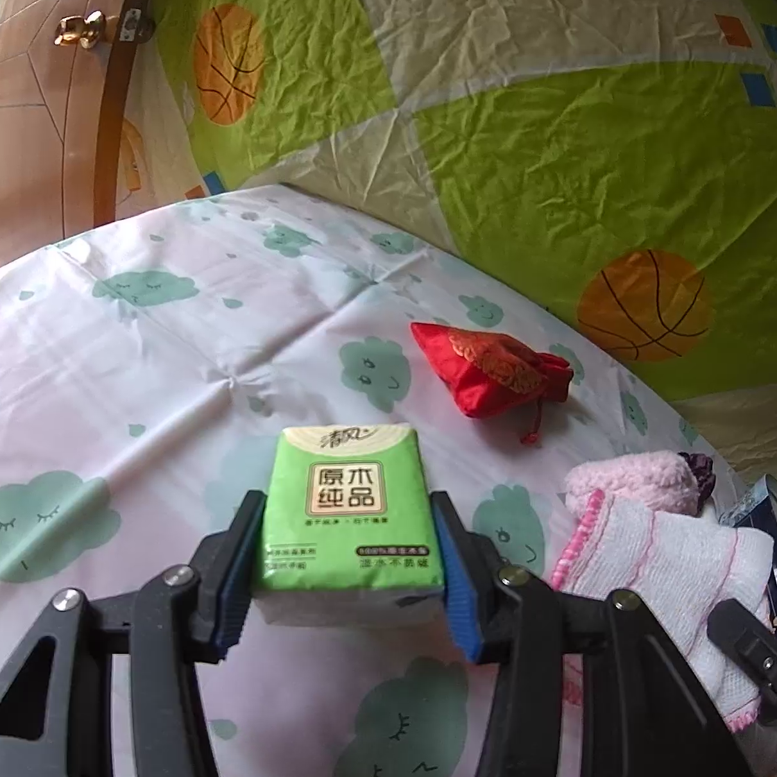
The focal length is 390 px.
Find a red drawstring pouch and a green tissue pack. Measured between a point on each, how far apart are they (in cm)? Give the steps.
Red drawstring pouch: at (488, 367), depth ~ 21.0 cm
Green tissue pack: at (348, 514), depth ~ 10.7 cm
Gap across the image ~ 9.5 cm
Depth gap = 21.0 - 10.7 = 10.3 cm
Total distance = sqrt(gap across the image**2 + depth gap**2) = sqrt(9.5**2 + 10.3**2) = 14.0 cm
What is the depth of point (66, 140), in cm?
40.6
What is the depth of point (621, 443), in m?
0.263
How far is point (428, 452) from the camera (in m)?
0.192
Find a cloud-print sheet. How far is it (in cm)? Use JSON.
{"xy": [99, 381], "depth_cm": 15.7}
